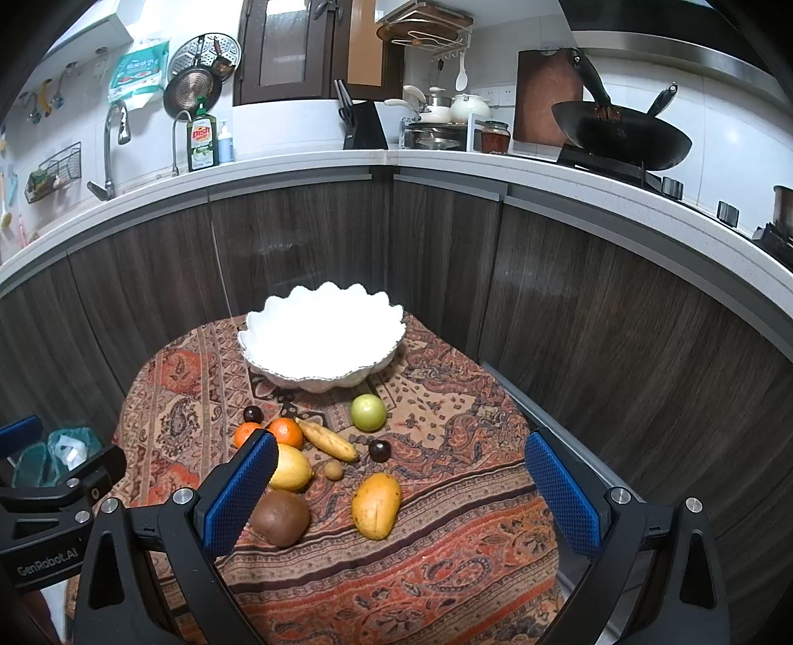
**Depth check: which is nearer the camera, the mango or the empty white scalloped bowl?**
The mango.

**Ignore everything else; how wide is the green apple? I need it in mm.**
49 millimeters.

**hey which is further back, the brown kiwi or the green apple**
The green apple.

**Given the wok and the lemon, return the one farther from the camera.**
The wok.

